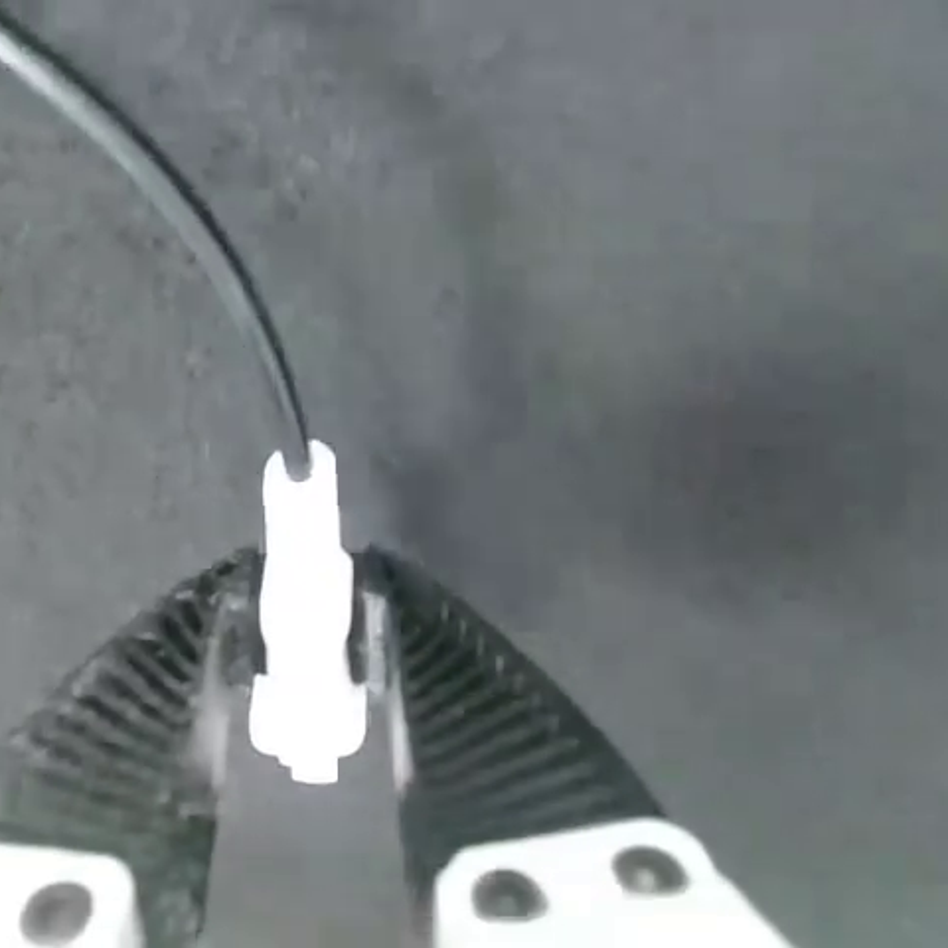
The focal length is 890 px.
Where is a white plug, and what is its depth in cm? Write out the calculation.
Location: (307, 595)
Opposite edges: (259, 612), (350, 612)
Size in pixels = 350 - 259 = 91 px
Physical size ≈ 1.2 cm
Distance from the camera = focal length × physical size / size in pixels = 890 × 1.2 / 91 = 11.7 cm
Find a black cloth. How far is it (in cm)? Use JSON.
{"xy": [686, 297], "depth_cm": 10.5}
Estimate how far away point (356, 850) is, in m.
0.203
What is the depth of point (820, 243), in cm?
9.8
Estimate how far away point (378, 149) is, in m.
0.101
